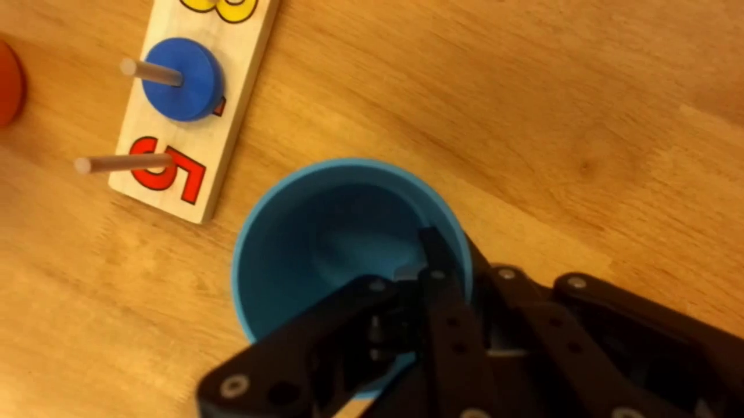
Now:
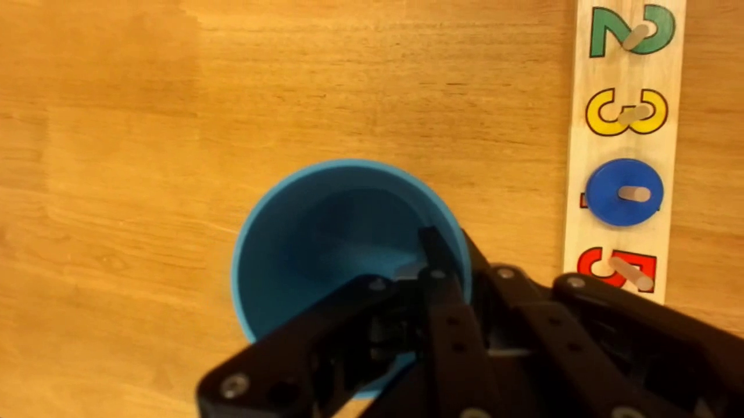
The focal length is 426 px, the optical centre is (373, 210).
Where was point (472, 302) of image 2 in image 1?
on the gripper
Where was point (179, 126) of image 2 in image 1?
out of view
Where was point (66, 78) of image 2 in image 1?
out of view
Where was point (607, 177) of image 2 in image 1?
[169, 55]
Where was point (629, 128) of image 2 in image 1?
[215, 8]
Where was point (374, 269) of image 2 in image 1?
moved
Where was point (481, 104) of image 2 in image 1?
out of view
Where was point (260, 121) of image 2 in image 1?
out of view
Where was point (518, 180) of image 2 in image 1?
[105, 33]
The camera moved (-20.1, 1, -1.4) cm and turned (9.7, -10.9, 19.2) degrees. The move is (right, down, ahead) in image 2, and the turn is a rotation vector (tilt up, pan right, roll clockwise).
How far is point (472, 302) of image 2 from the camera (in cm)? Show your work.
Same point in image 1: it moves with the camera, so can't triangulate
Estimated depth: about 13.3 cm
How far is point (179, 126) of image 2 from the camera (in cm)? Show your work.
Same point in image 1: out of view, so can't triangulate
Estimated depth: about 33.9 cm
